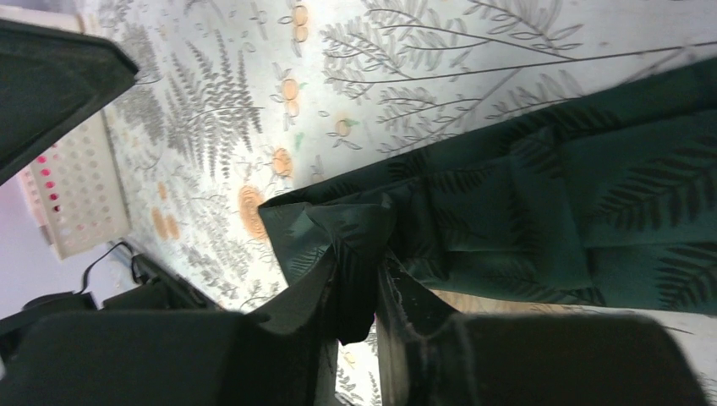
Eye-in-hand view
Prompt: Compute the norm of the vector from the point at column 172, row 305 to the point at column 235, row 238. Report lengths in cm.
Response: 19.3 centimeters

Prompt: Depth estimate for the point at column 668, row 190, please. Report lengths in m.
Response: 0.091 meters

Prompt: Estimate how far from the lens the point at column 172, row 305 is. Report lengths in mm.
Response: 415 millimeters

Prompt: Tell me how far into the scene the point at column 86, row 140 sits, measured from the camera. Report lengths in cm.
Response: 43.1 centimeters

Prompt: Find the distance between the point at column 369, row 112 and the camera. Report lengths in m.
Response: 0.164 meters

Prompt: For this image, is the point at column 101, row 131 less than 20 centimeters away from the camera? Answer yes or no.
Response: No

